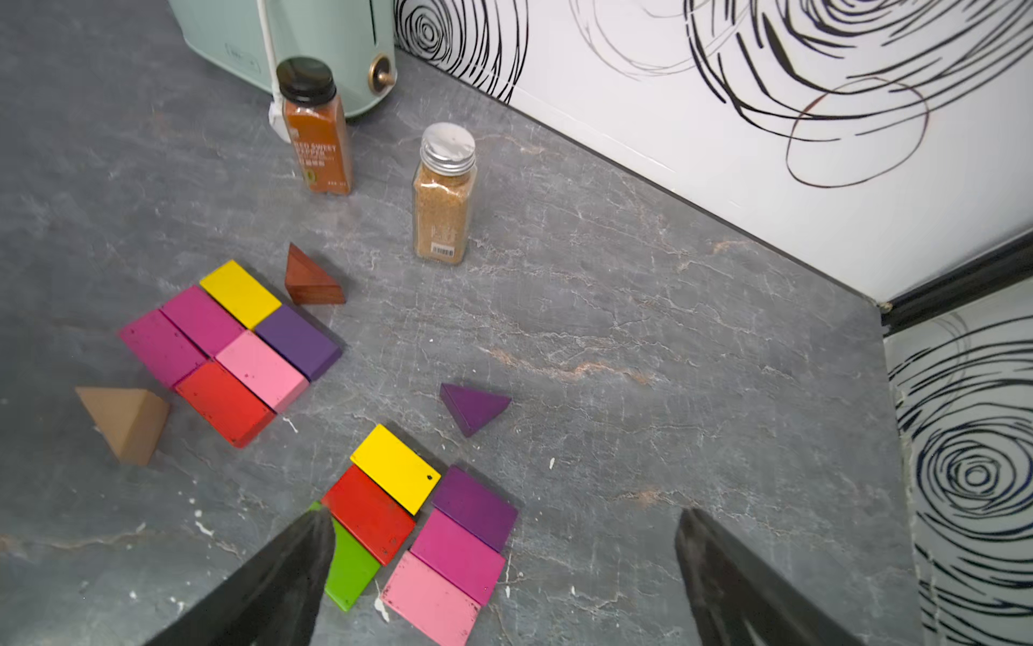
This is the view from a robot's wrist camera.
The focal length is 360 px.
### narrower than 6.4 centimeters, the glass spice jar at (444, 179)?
yes

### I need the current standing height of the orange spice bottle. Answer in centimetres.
approx. 10.6 centimeters

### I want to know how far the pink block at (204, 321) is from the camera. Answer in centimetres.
approx. 28.0 centimeters

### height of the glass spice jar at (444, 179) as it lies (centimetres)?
approx. 11.5 centimeters

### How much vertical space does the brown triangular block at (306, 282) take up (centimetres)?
approx. 3.0 centimeters

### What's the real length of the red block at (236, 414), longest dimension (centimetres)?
approx. 6.4 centimeters

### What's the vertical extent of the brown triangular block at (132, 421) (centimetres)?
approx. 3.0 centimeters

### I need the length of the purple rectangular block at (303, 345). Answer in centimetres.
approx. 6.4 centimeters

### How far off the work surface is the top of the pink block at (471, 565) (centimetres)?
approx. 1.5 centimeters

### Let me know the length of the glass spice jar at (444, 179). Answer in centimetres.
approx. 11.4 centimeters

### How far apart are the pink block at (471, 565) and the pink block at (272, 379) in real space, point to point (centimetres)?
approx. 19.2 centimeters

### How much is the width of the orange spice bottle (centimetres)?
approx. 4.8 centimeters

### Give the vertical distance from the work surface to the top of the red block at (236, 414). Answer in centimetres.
approx. 1.5 centimeters

